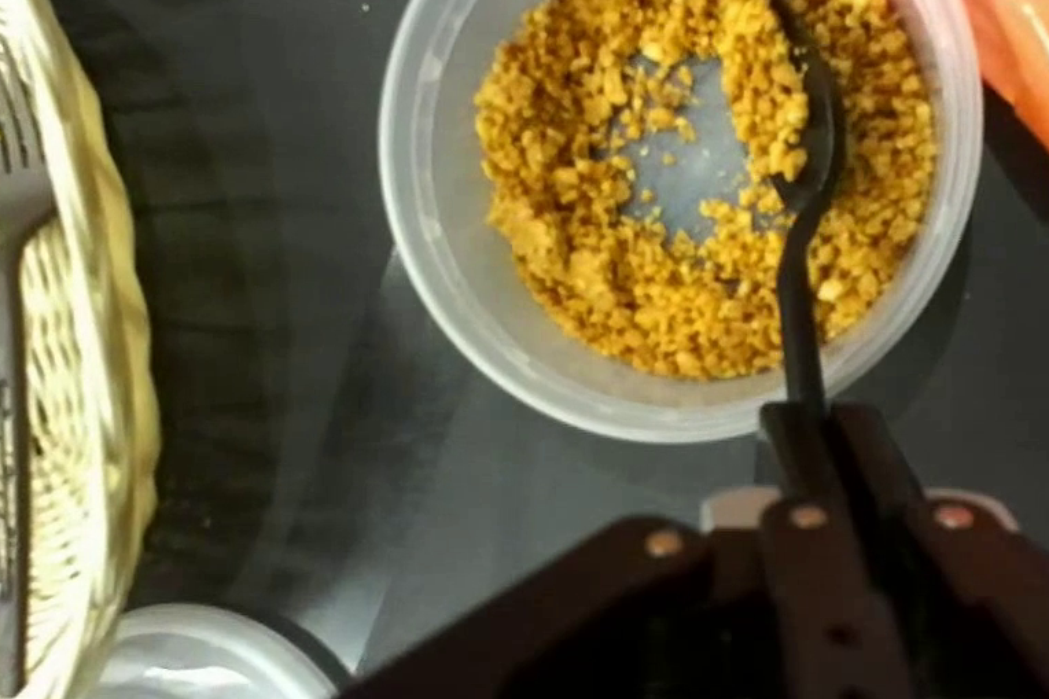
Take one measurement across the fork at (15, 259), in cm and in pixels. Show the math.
Physical span ≈ 14.9 cm
Opposite edges: (8, 49), (27, 605)
Span in pixels = √((27 - 8)² + (605 - 49)²) = 556 px
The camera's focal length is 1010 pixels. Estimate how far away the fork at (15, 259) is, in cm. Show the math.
Depth = focal length · physical span / span in pixels = 1010 · 14.9 / 556 = 27.1 cm
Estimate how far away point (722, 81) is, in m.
0.213
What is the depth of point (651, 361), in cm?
22.0
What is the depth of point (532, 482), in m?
0.249
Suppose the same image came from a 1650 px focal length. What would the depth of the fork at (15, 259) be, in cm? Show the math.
Depth = focal length · physical span / span in pixels = 1650 · 14.9 / 556 = 44.2 cm
